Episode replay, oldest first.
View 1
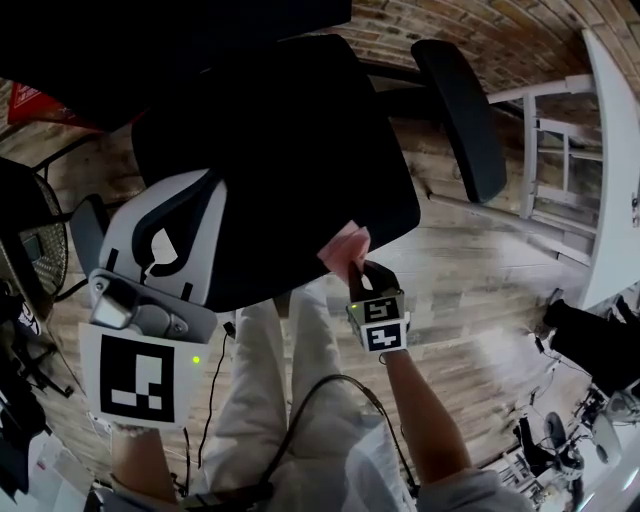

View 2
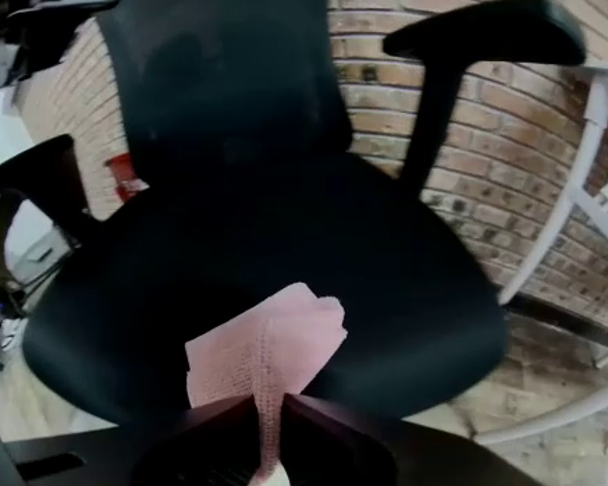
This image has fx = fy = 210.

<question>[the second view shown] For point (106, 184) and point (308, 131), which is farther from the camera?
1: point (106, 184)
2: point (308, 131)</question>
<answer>1</answer>
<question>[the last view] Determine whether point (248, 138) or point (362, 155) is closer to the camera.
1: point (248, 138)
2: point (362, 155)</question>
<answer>1</answer>
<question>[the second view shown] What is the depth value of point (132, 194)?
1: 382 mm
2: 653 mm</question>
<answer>2</answer>
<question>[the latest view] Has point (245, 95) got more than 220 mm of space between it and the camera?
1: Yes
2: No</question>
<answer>1</answer>
